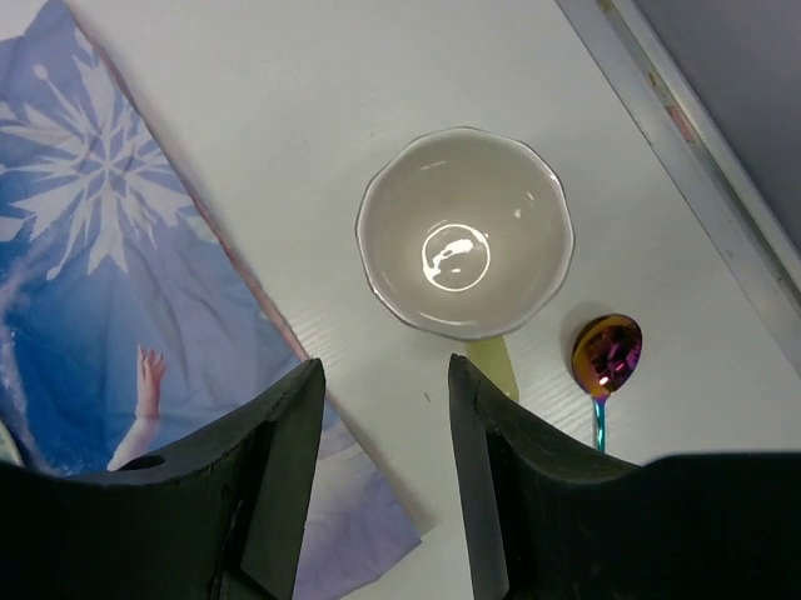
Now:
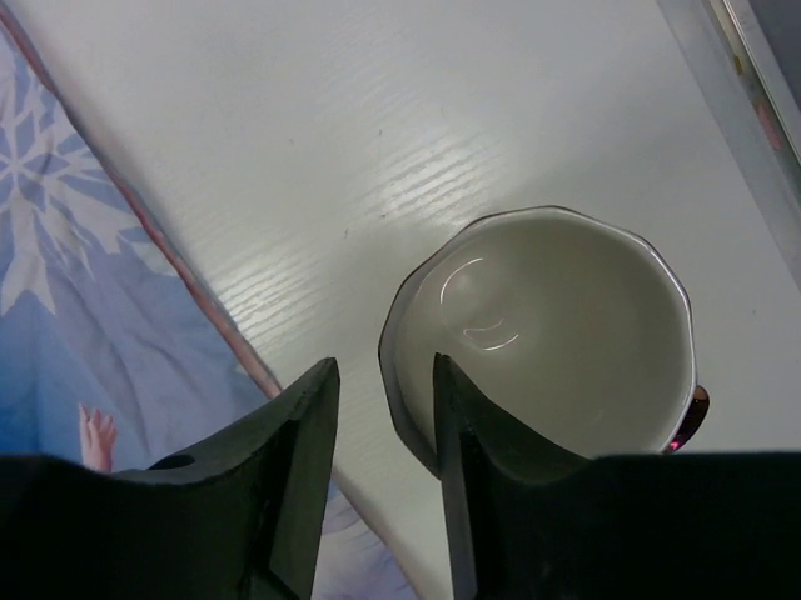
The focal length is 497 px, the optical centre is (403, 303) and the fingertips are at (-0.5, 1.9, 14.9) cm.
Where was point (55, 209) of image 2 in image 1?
[133, 196]
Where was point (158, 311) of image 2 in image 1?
[203, 271]
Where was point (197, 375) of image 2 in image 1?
[229, 321]
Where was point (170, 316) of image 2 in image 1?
[212, 275]
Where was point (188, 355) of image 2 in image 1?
[223, 305]
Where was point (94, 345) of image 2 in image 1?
[154, 297]
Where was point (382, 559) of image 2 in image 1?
[375, 479]
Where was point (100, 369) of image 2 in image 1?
[157, 316]
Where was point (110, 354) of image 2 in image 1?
[165, 305]
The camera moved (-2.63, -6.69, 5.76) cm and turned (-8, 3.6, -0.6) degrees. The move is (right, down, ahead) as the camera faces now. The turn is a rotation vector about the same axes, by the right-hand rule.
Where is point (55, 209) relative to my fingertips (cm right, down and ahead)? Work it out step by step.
Same point in image 1: (133, 196)
Lens distortion: small
Corrected for the turn = (133, 196) rotated by (8, -3.6, 0.6) degrees = (80, 112)
Parallax in y = 112 - 209 = -97 px
Pixels from centre = 112 - 303 = -191 px
Depth = (focal length · move down - pixels from centre · move ahead) / parallax = (497 · (-6.69) - (-191) · 5.76) / (-97) = (-3324.93 - (-1100.16)) / (-97) = -2224.77 / (-97) = 22.9 cm
Right of the camera ≈ -16.3 cm
Down from the camera ≈ -4.4 cm
Offset = (right, down, depth) - fingertips = (-16.3, -4.4, 22.9) - (-0.5, 1.9, 14.9) = (-15.8, -6.3, 8.0) cm
Is that point where the fingertips would close? no
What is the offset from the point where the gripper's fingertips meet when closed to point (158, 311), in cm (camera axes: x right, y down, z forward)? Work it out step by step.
Same point in image 1: (203, 271)
Lens distortion: small
Corrected for the turn = (203, 271) rotated by (8, -3.6, 0.6) degrees = (162, 196)
Parallax in y = 196 - 311 = -115 px
Pixels from centre = 196 - 303 = -107 px
Depth = (focal length · move down - pixels from centre · move ahead) / parallax = (497 · (-6.69) - (-107) · 5.76) / (-115) = (-3324.93 - (-616.32)) / (-115) = -2708.61 / (-115) = 23.6 cm
Right of the camera = (x - centre x) · depth / focal length = (158 - 403) · 23.6 / 497 = -11.6 cm
Down from the camera = (y - centre y) · depth / focal length = (311 - 303) · 23.6 / 497 = 0.4 cm
Offset = (right, down, depth) - fingertips = (-11.6, 0.4, 23.6) - (-0.5, 1.9, 14.9) = (-11.1, -1.5, 8.7) cm
Is that point where the fingertips would close? no
